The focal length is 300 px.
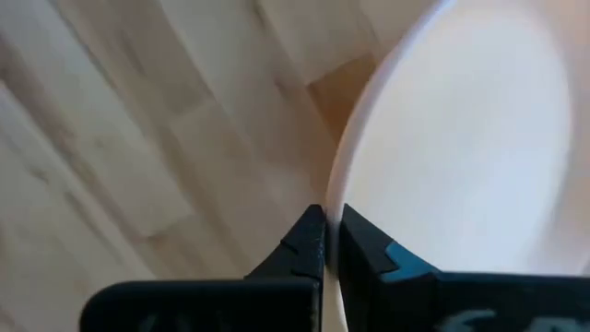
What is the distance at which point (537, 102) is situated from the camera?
154 mm

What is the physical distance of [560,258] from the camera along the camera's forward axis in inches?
7.11

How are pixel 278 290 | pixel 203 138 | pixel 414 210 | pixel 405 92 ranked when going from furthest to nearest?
1. pixel 203 138
2. pixel 414 210
3. pixel 405 92
4. pixel 278 290

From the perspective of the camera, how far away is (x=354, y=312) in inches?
2.98

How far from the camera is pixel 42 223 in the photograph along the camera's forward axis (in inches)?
6.56

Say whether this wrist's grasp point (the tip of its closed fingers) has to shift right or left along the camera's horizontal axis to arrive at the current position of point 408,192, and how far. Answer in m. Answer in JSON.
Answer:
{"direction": "right", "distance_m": 0.038}

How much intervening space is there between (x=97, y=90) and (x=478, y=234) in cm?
21.7

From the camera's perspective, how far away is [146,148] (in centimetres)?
16.1

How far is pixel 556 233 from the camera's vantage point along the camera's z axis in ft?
0.591

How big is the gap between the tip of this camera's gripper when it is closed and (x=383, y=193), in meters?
0.030

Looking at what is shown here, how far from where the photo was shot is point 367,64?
0.517ft

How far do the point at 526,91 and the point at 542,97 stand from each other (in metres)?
0.013

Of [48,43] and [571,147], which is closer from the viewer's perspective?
[48,43]

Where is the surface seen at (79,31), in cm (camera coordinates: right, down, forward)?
(-10.8, -6.6, 14.5)

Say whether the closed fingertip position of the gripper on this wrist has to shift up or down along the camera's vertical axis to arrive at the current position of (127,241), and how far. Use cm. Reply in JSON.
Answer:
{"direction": "down", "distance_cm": 2.5}

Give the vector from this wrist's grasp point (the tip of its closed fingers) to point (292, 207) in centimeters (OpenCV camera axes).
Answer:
(-1.5, 0.6, 6.5)

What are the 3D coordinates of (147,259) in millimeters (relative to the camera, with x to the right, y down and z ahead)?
(-91, 55, 176)

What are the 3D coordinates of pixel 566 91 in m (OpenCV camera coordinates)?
(0.141, -0.040, 0.157)

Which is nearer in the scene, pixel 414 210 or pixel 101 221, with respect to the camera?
pixel 414 210

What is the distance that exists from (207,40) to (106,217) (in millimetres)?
114

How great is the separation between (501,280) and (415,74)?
0.096 m

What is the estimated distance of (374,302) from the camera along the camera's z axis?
0.203 feet

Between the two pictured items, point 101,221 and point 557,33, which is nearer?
point 557,33

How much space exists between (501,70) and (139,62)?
17.5cm

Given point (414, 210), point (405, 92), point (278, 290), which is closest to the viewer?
point (278, 290)

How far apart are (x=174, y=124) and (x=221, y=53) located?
0.147ft

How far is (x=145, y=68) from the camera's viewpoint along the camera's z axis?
0.151 m
